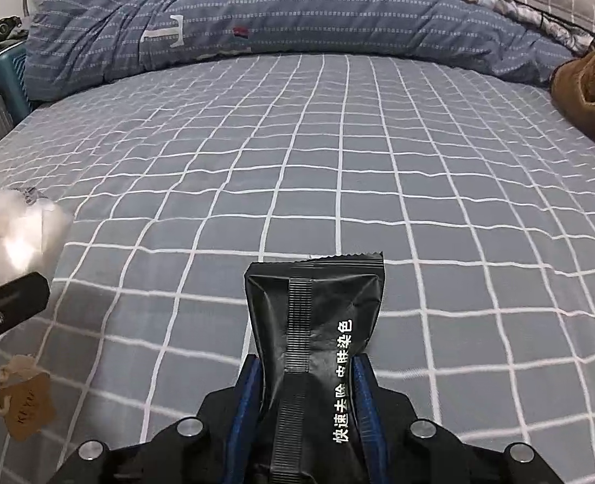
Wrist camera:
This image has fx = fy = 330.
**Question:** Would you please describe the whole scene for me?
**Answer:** A gripper at the bottom of the view has a shiny black packet with white Chinese writing between its fingers. Beyond it stretches a grey fabric surface with a white grid pattern, with a patterned blue-grey pillow or folded bedding along the far end. Something brown sits at the right edge, and a whitish translucent item and a small brown tag are at the left edge.

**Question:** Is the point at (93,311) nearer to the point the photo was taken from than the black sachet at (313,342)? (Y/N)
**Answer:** N

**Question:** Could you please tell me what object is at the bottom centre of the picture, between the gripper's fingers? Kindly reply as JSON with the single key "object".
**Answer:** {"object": "black sachet with white Chinese characters"}

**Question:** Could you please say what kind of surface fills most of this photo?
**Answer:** It is a grey fabric surface with a white grid pattern, which looks like a bed.

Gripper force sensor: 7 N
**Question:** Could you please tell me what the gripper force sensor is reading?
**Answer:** The gripper force sensor is reading 7 N.

